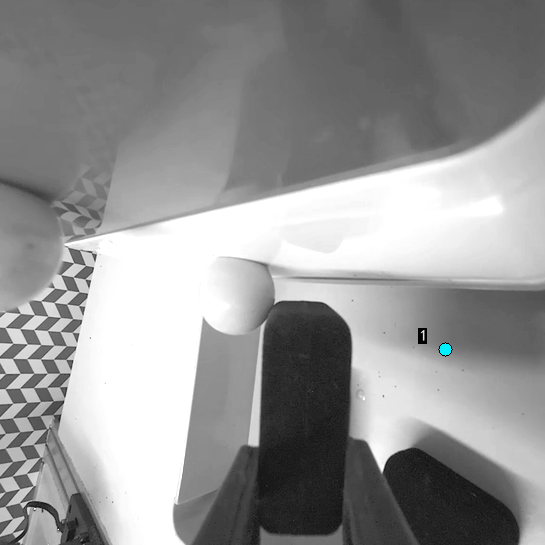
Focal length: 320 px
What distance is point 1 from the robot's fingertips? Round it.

Approximately 11 cm.

